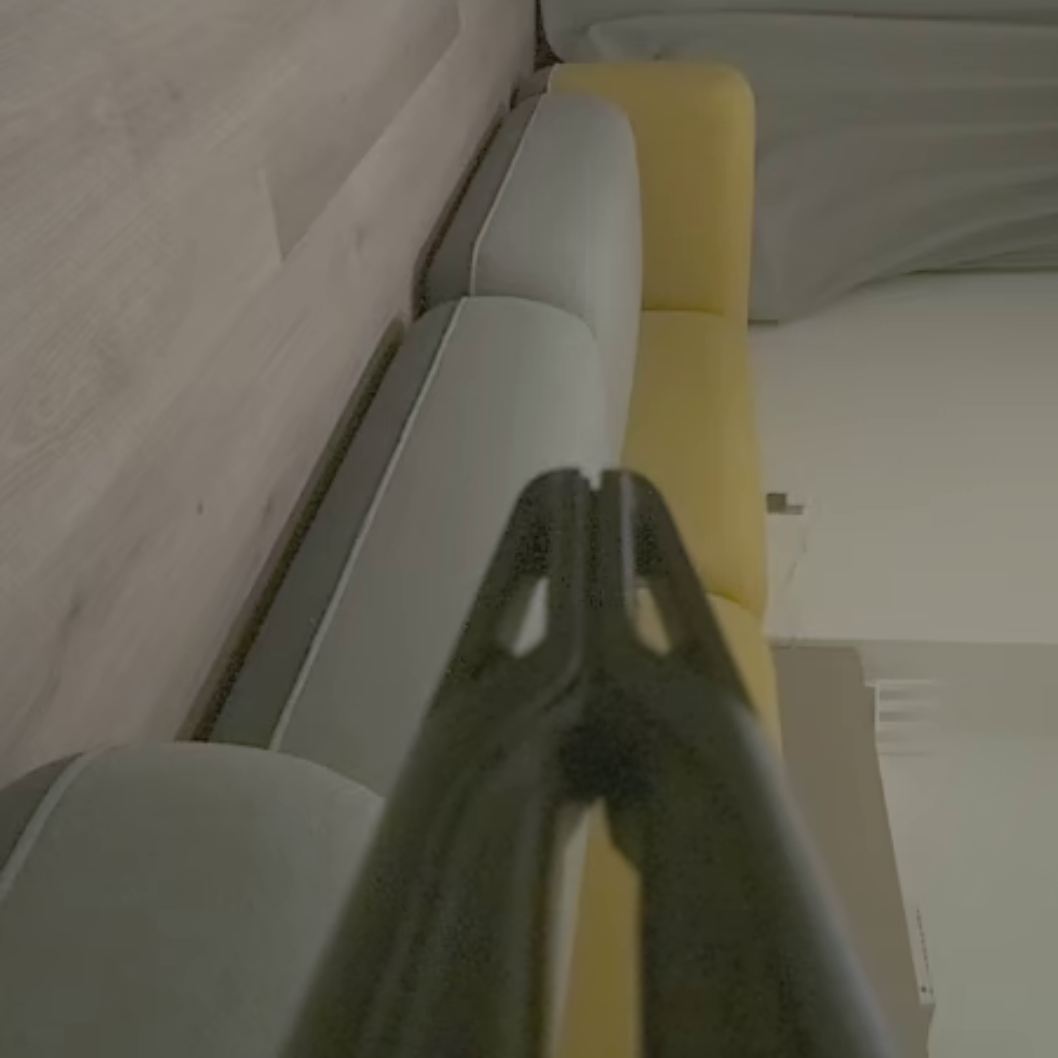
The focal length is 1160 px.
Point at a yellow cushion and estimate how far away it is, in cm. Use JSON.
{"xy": [685, 99], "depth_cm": 294.2}
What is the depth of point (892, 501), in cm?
289.0
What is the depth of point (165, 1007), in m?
0.569
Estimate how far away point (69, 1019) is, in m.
0.560
